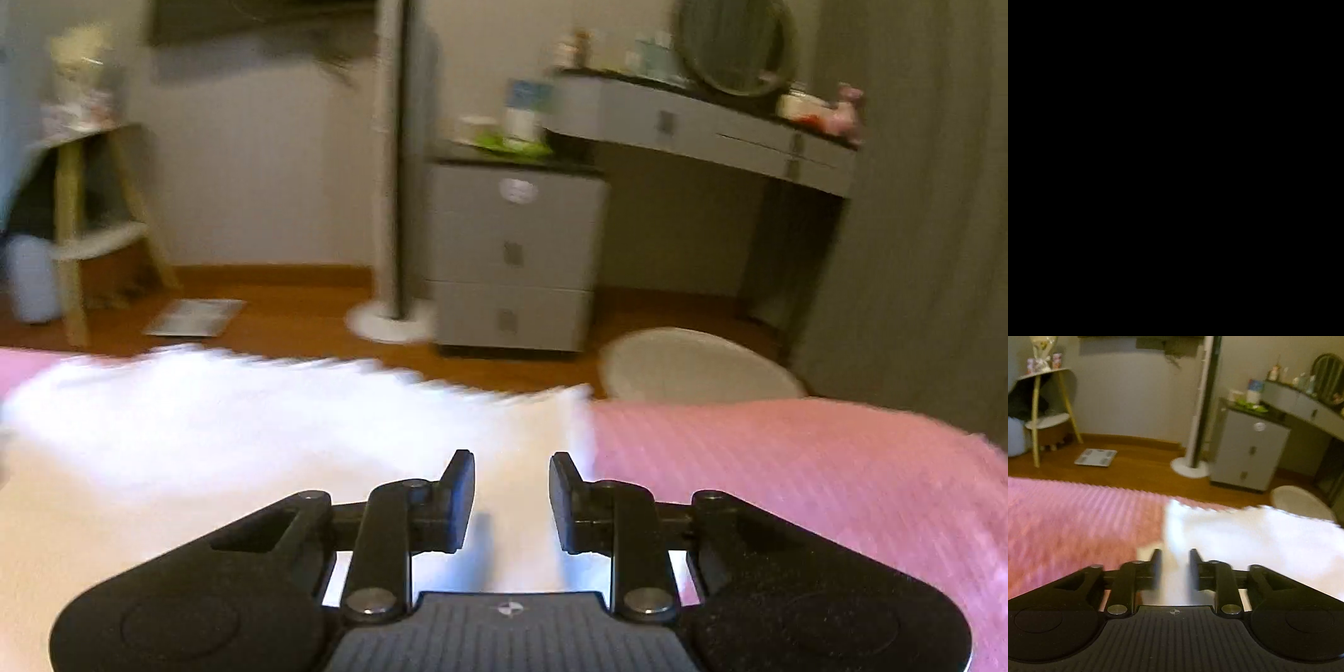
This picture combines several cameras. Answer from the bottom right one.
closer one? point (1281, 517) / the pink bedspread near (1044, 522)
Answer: the pink bedspread near (1044, 522)
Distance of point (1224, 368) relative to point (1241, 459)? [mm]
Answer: 665 millimeters
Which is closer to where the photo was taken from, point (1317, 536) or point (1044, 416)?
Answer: point (1317, 536)
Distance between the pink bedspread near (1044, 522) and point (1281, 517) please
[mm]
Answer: 327 millimeters
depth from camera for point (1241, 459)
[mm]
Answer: 1096 millimeters
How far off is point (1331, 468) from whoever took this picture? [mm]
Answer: 1275 millimeters
